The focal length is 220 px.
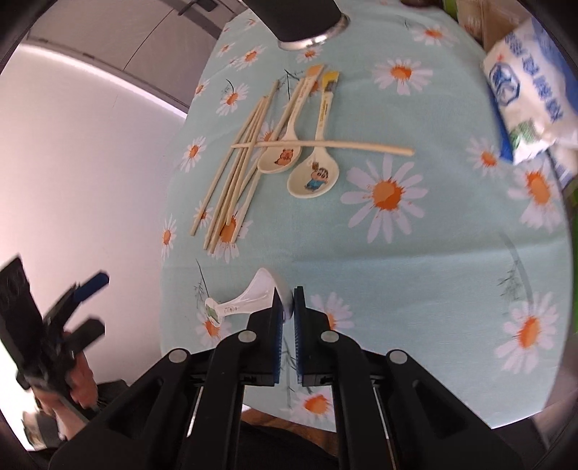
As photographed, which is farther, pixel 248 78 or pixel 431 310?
pixel 248 78

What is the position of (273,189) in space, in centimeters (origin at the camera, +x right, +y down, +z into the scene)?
(-1.2, -4.7, 20.3)

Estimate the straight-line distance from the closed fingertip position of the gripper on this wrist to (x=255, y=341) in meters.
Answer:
0.053

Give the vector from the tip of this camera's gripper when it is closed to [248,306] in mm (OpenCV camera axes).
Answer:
(-30, 14, 34)

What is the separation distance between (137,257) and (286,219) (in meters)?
1.357

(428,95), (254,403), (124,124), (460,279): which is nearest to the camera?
(460,279)

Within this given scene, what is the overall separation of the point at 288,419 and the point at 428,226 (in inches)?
7.90

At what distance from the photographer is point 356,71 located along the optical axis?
17.3cm

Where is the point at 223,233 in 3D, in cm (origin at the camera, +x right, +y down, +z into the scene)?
(-6.8, -0.7, 23.0)

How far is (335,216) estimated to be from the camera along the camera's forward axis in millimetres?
167

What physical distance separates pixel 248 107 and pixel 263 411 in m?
0.353

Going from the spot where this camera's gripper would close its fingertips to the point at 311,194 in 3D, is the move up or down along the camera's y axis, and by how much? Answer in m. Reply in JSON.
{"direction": "up", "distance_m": 0.070}

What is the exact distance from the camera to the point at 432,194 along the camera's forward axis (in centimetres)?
12.9

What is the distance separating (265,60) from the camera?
257 mm

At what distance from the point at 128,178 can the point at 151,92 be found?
0.674m

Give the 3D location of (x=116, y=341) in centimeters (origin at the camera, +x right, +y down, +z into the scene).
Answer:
(-103.2, 61.7, 94.1)

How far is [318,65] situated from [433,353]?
295 mm

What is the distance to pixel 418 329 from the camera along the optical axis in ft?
0.395

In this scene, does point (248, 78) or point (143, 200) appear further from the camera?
point (143, 200)

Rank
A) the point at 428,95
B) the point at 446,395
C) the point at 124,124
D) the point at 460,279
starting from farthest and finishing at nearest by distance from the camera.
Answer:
1. the point at 124,124
2. the point at 428,95
3. the point at 460,279
4. the point at 446,395

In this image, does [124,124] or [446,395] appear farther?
[124,124]

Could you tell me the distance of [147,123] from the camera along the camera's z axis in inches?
47.01

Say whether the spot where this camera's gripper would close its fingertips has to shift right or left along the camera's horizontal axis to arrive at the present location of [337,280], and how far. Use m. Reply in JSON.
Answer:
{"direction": "right", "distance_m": 0.036}

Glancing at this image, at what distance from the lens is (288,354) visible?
16.7 cm

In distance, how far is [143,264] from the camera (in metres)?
1.196

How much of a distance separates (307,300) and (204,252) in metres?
0.137

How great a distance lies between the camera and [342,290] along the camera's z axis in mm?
155
